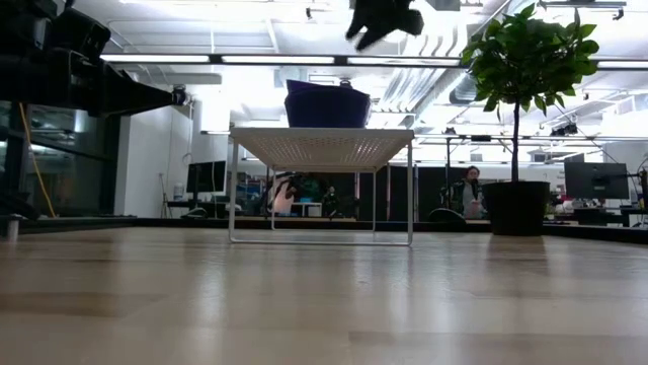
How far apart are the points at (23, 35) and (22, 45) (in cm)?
1.0
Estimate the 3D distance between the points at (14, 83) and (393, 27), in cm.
47.2
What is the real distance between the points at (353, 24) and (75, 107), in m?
0.350
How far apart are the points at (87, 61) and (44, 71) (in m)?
0.103
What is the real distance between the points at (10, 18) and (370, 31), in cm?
43.9
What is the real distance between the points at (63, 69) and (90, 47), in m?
0.103
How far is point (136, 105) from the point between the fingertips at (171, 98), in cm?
4.4
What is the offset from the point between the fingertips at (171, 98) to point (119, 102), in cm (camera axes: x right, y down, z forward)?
-4.3, 1.4, -3.8
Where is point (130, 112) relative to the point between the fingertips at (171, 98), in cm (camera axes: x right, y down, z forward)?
-5.8, 1.5, 0.9
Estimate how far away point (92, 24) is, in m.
0.376
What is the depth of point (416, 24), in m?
0.499
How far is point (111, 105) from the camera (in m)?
0.381
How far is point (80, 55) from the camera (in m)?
0.336
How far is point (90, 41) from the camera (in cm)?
39.2
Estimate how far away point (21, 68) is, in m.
0.364
